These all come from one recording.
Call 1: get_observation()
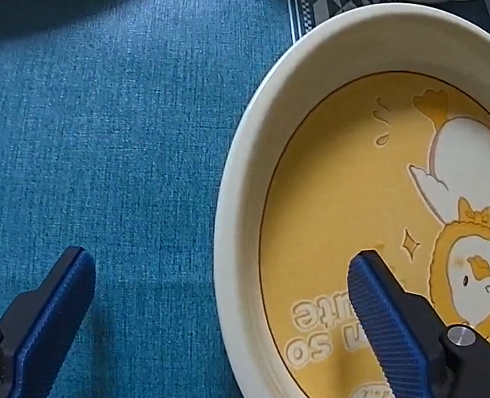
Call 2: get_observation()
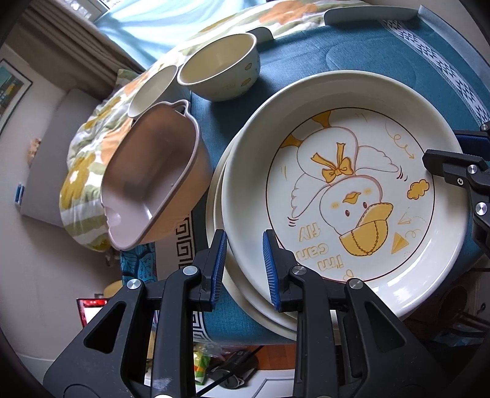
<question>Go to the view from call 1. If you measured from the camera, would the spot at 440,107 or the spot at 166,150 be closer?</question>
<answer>the spot at 166,150</answer>
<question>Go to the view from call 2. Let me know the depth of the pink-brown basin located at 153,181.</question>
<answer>24 cm</answer>
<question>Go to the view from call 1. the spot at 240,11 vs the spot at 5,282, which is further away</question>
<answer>the spot at 240,11</answer>
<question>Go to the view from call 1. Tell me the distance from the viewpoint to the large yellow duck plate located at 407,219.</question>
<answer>15 cm</answer>
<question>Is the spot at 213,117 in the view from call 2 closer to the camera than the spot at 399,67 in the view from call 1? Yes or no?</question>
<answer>no</answer>
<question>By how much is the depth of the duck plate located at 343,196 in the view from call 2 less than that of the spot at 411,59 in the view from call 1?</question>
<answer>3 cm</answer>
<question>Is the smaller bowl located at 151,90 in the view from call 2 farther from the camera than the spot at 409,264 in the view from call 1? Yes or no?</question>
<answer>yes</answer>
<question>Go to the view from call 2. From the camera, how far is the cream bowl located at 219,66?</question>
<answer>24 cm</answer>
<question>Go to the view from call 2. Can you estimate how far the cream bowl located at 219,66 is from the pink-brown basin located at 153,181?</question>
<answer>19 cm</answer>
